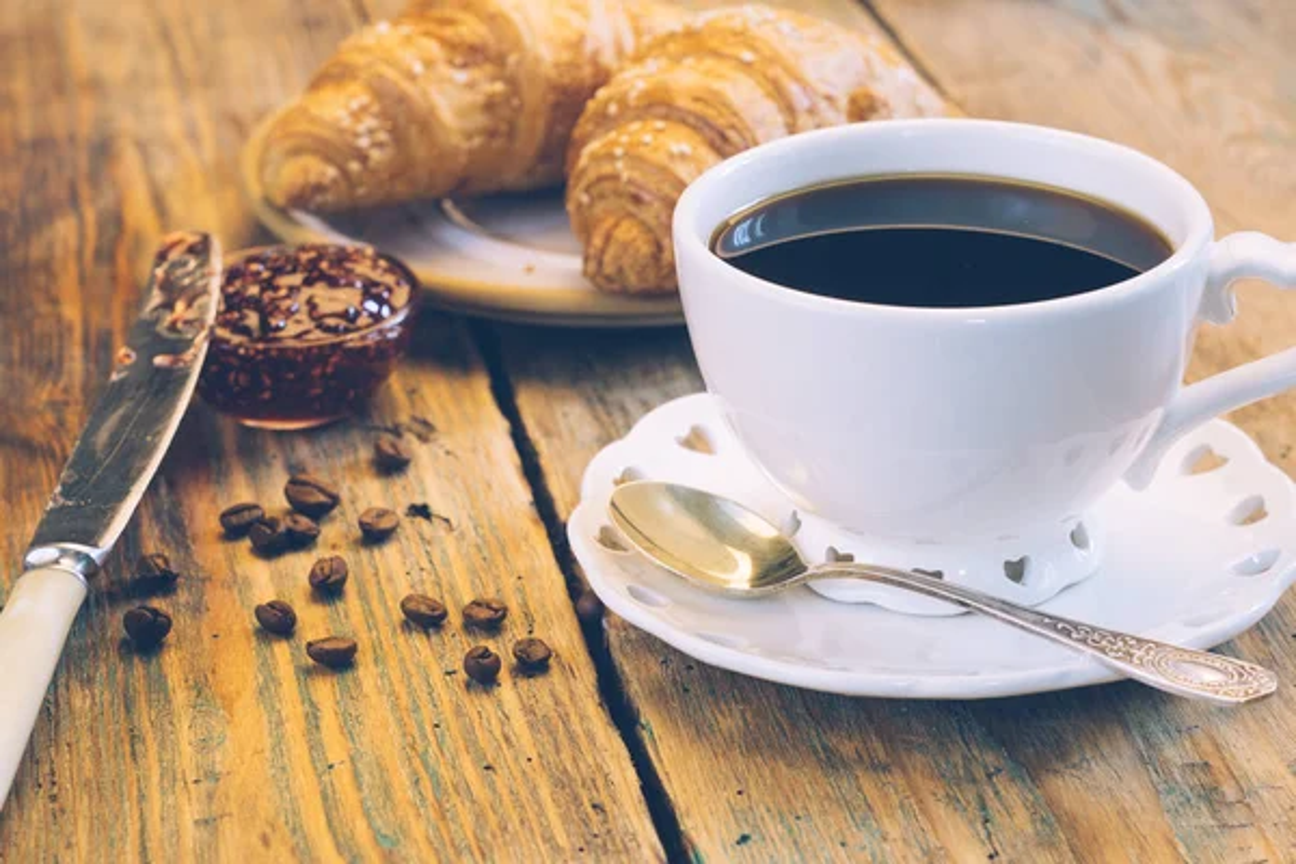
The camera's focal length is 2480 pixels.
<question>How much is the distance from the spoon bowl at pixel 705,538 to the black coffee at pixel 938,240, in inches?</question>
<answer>2.9 in.</answer>
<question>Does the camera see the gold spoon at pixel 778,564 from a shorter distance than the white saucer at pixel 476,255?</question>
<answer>Yep.</answer>
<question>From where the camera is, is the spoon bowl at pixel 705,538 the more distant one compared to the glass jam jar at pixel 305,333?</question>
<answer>Nope.</answer>
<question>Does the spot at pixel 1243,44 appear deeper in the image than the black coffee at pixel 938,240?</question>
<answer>Yep.</answer>
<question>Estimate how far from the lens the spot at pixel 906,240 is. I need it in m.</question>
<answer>0.490 m.</answer>
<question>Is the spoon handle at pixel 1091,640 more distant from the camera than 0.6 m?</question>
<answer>Nope.</answer>
